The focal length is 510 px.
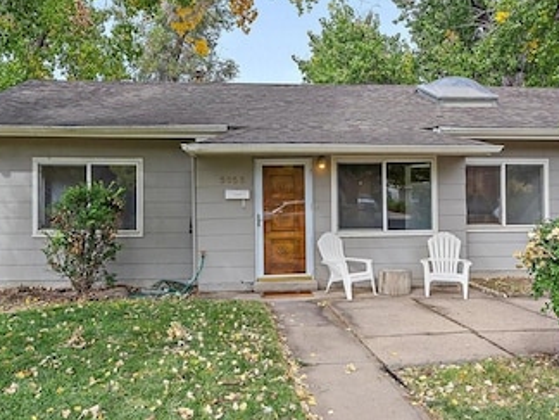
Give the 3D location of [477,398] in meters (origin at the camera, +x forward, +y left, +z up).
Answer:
(3.67, -1.40, -1.33)

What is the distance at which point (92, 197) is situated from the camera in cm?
702

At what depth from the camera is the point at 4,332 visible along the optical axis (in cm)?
541

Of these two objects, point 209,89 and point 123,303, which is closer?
point 123,303

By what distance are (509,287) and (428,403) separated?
16.0 ft

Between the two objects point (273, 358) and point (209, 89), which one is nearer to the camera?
point (273, 358)

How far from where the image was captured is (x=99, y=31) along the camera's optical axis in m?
14.0

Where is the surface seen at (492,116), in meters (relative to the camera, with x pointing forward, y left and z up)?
(9.26, -3.87, 1.70)

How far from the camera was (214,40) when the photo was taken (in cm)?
2287

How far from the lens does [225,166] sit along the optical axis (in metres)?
7.66

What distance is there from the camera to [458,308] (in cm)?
649

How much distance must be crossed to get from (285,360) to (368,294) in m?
3.19

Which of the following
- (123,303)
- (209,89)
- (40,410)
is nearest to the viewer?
(40,410)

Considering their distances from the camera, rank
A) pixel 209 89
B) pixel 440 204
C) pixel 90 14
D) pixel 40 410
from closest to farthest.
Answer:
pixel 40 410
pixel 440 204
pixel 209 89
pixel 90 14

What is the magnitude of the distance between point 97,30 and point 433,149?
10.5 metres

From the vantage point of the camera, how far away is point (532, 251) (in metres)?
3.97

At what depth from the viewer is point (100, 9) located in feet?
46.2

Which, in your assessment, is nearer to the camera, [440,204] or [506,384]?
[506,384]

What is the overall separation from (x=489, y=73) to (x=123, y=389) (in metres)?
13.7

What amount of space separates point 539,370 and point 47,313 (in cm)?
533

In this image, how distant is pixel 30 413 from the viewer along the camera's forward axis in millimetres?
3413

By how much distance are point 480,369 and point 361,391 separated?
109cm

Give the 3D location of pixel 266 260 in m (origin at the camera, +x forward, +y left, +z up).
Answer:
(7.83, 0.20, -0.76)
